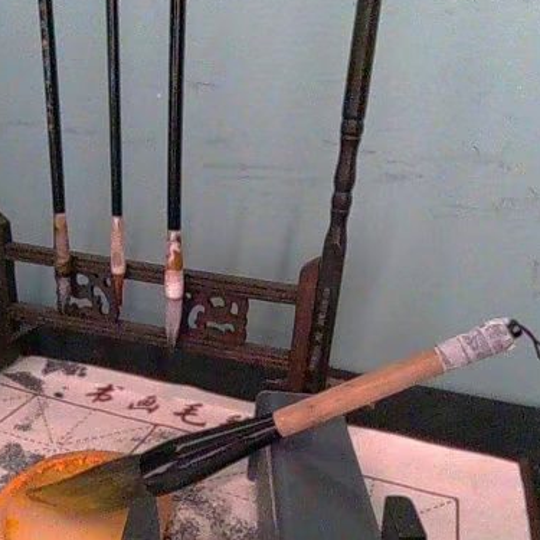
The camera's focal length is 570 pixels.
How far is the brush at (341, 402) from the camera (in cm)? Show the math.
Actual size ≈ 23.0 cm
Edge pixels: (59, 506), (516, 338)
Size in the image = √((516 - 59)² + (506 - 338)²) = 487 px
Distance from the camera = focal length · actual size / size in the image = 570 · 23.0 / 487 = 26.9 cm
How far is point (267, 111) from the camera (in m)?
0.438
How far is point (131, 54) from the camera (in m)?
0.454
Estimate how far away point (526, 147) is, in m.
0.391
